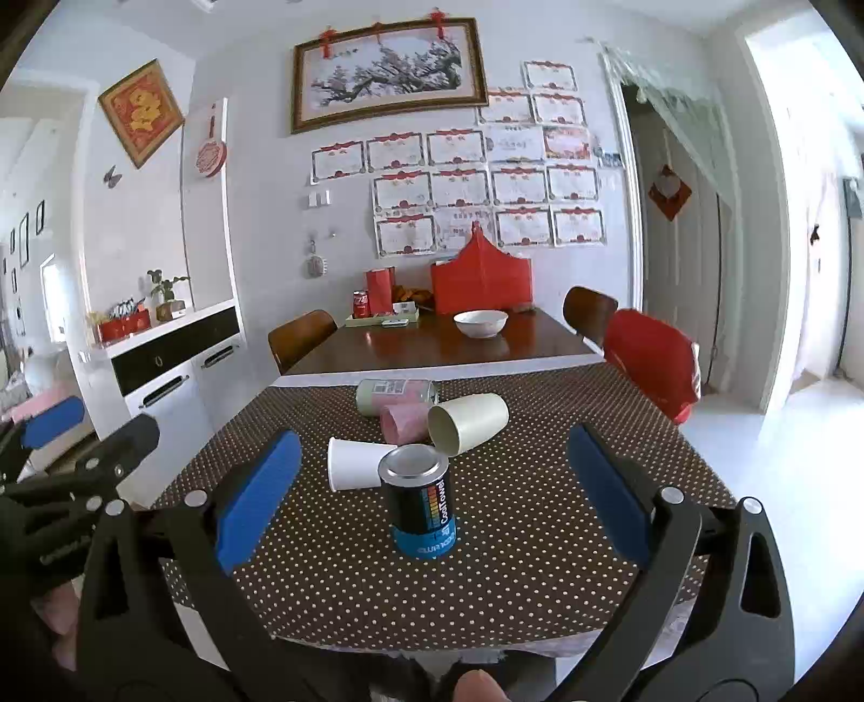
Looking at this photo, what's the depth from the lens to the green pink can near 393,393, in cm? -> 55.0 cm
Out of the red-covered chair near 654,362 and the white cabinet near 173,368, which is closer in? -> the red-covered chair
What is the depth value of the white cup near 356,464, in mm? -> 377 mm
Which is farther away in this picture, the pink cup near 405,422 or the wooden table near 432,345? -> the wooden table
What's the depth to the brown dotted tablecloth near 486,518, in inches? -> 13.1 in
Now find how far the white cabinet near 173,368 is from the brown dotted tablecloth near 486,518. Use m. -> 1.366 m
